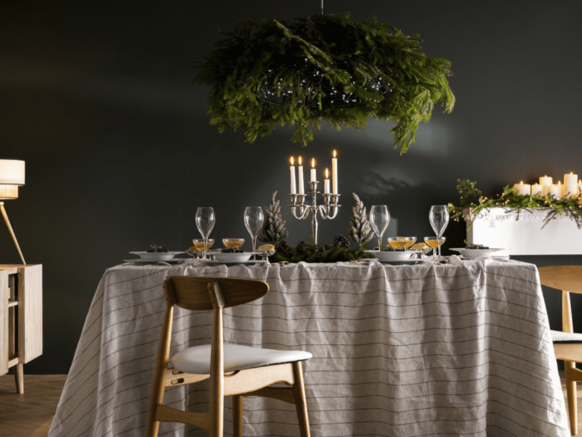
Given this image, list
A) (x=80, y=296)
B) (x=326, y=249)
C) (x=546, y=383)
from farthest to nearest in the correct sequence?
(x=80, y=296), (x=326, y=249), (x=546, y=383)

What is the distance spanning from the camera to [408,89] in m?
2.29

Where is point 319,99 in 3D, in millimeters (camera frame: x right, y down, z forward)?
(112, -472, 2292)

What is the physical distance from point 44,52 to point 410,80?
304cm

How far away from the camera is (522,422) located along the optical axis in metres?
2.15

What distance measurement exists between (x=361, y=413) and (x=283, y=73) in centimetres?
135

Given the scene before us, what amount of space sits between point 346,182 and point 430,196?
620 millimetres

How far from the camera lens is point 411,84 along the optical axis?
7.50 feet

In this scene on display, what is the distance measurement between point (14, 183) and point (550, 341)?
9.81 ft

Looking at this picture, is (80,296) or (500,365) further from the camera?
(80,296)

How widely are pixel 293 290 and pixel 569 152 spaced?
9.68 ft

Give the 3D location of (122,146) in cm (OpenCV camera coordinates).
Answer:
(-122, -52, 418)

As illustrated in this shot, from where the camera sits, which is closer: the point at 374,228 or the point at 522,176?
the point at 374,228

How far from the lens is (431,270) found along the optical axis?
7.32ft

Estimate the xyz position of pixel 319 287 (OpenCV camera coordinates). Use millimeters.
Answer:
(109, 268, 2240)

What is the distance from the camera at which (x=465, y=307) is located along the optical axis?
2210 millimetres

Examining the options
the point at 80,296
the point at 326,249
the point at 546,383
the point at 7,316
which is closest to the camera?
the point at 546,383

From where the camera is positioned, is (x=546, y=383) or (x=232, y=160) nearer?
(x=546, y=383)

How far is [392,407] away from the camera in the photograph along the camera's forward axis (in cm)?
219

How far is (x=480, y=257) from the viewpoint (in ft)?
7.92

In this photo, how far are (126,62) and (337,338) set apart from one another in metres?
2.89

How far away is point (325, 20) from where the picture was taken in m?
2.26

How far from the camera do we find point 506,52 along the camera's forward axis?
13.9 feet
